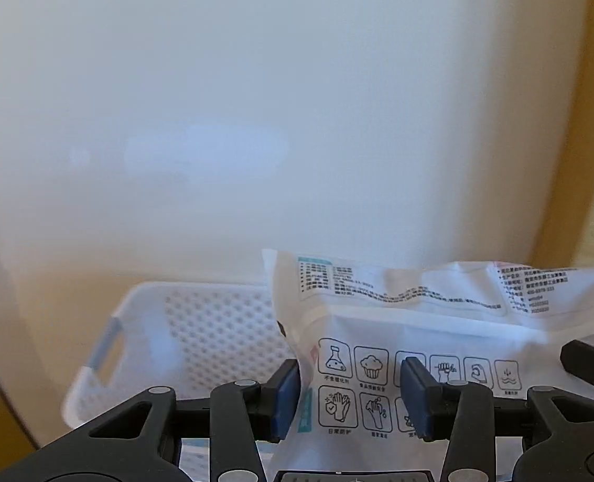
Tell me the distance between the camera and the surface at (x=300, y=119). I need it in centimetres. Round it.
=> 36 centimeters
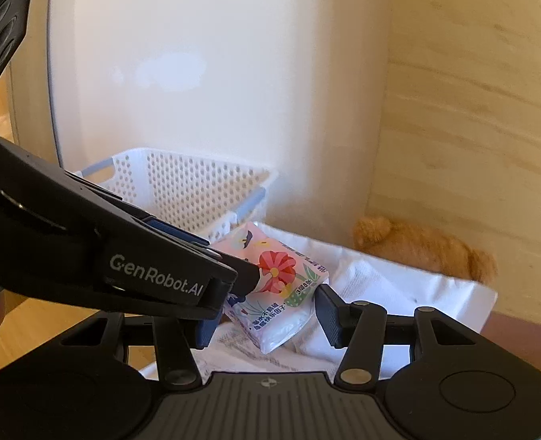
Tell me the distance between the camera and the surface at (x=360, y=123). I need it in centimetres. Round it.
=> 34 centimeters
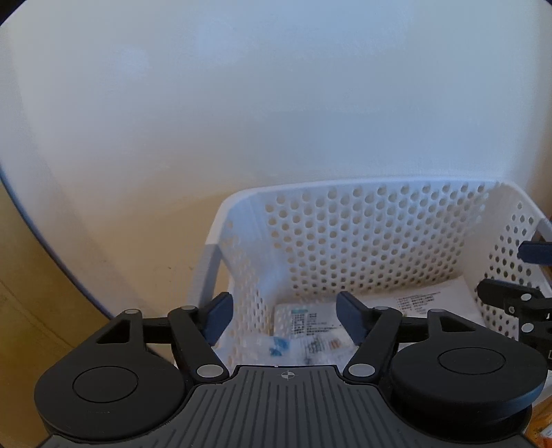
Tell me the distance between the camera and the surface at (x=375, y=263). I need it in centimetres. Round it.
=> 27 centimeters
